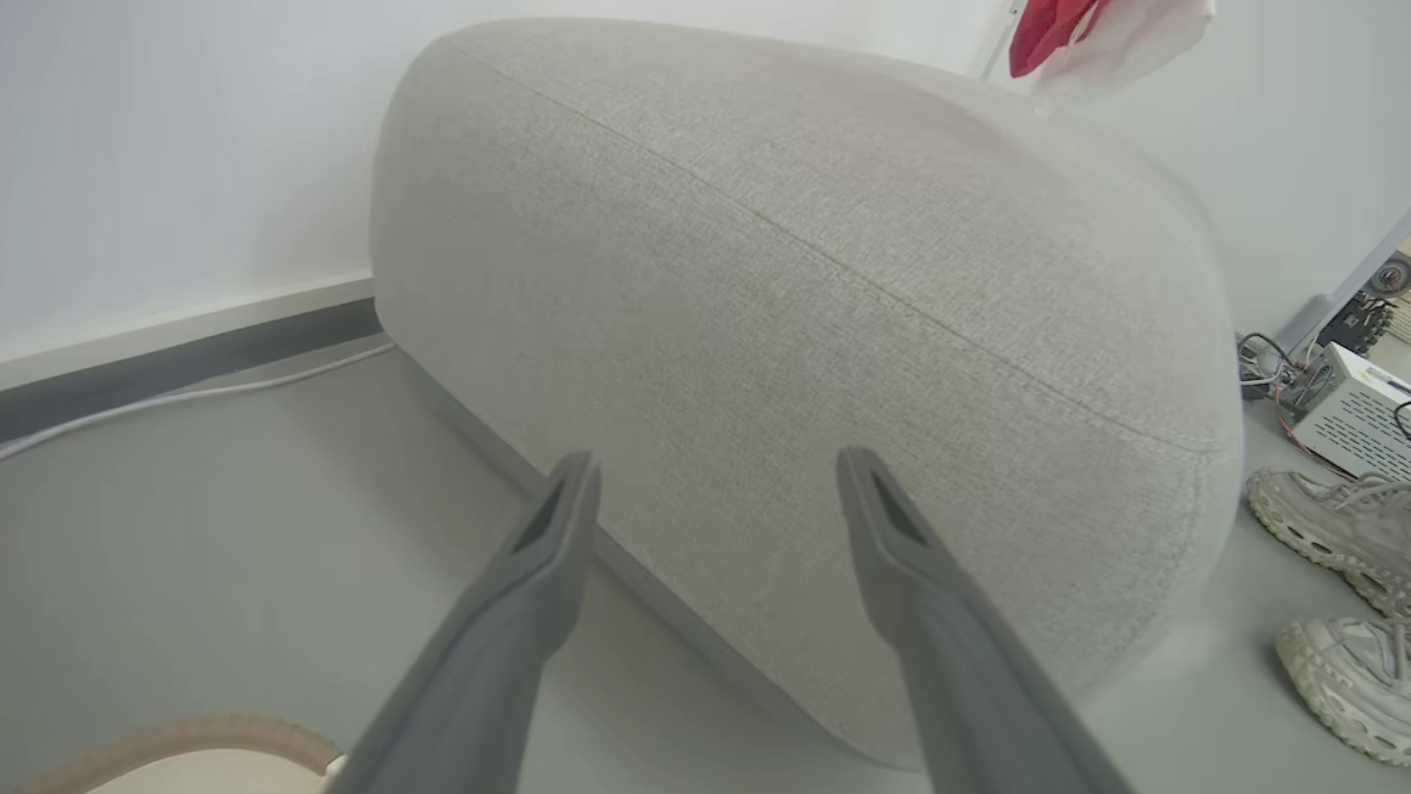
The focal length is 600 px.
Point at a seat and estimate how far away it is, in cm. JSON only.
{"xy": [802, 324], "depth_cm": 26.9}
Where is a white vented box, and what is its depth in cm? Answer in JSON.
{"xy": [1388, 426], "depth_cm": 97.9}
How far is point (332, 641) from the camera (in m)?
0.396
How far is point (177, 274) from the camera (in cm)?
47.8
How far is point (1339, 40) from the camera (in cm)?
103.3
